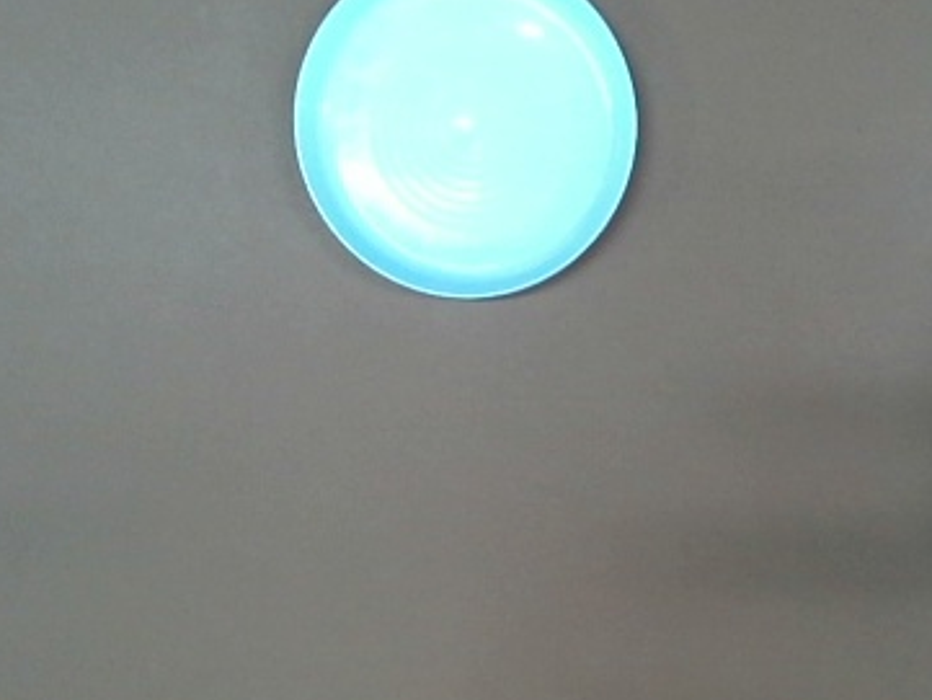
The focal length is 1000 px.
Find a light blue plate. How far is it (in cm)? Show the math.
Location: (466, 96)
Endpoints: (295, 122), (636, 122)
Size in pixels = 636 − 295 = 341 px
Actual size ≈ 18.4 cm
Depth = focal length × actual size ÷ size in pixels = 1000 × 18.4 ÷ 341 = 54.0 cm
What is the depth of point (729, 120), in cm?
56.1
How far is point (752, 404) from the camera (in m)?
0.584
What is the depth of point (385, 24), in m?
0.540
